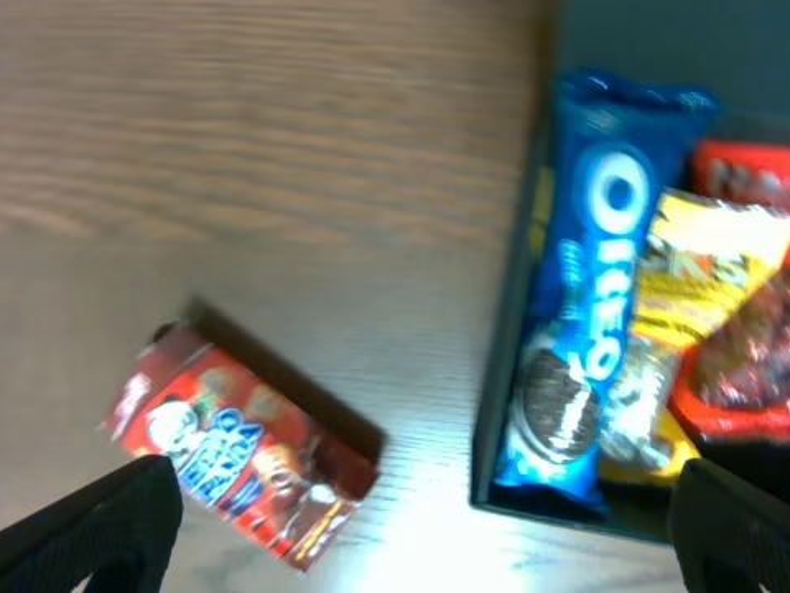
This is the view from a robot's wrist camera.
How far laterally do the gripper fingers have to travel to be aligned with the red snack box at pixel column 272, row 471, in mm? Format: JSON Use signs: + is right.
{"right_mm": -78}

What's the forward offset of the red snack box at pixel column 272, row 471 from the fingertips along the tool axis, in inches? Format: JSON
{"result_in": 5.5}

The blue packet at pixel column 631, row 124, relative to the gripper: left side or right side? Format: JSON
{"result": "right"}

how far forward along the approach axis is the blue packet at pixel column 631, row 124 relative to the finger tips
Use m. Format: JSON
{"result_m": 0.139}

